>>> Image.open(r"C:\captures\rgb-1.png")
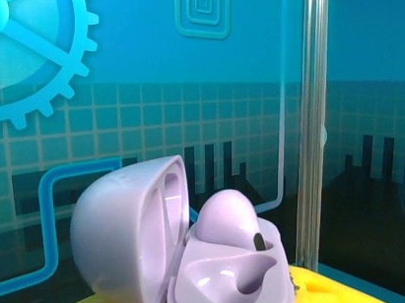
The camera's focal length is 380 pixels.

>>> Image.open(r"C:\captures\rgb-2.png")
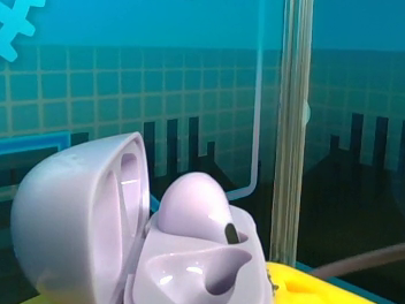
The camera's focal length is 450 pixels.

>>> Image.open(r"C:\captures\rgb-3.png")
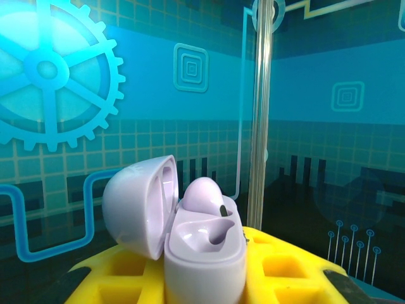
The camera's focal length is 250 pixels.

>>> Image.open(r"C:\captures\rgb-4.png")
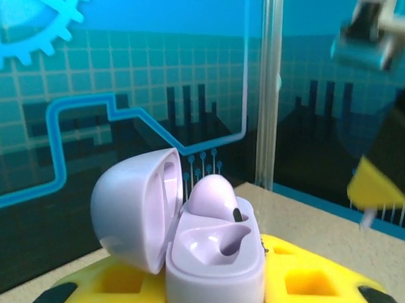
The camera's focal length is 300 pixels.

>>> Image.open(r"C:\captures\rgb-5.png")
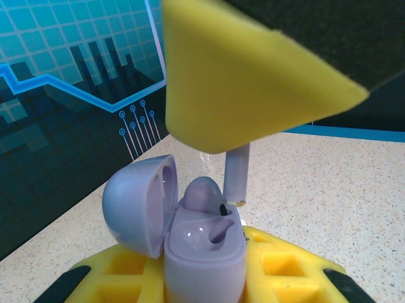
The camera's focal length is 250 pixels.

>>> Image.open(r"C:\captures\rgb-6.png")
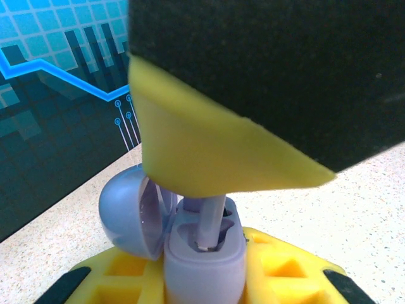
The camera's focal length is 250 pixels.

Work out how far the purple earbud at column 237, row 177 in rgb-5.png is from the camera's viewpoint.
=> approximately 6.2 cm
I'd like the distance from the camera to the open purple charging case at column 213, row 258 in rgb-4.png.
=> approximately 6.3 cm
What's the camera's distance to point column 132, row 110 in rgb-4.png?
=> approximately 57.3 cm
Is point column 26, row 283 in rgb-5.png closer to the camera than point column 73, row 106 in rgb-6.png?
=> yes
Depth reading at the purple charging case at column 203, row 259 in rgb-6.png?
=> approximately 5.1 cm
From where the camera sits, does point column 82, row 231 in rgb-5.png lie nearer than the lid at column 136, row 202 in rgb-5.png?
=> no
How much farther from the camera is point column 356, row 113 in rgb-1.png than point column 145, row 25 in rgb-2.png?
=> 13.9 cm
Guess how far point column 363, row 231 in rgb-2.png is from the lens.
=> approximately 78.7 cm
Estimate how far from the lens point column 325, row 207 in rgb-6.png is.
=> approximately 38.4 cm
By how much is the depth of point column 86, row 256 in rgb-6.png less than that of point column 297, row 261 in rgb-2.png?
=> 50.7 cm
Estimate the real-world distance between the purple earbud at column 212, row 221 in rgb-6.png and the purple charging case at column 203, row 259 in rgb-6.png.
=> approximately 1.0 cm
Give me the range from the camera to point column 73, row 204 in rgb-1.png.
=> approximately 54.0 cm
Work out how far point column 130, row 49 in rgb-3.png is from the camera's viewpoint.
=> approximately 53.0 cm
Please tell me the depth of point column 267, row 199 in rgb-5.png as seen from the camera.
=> approximately 43.5 cm
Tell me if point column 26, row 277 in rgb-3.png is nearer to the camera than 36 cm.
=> no
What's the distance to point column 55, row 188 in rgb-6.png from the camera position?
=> approximately 50.1 cm
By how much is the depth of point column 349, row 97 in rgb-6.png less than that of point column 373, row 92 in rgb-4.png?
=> 59.7 cm
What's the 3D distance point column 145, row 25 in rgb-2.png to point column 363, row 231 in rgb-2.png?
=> approximately 50.5 cm
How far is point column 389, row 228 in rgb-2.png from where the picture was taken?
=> approximately 75.3 cm
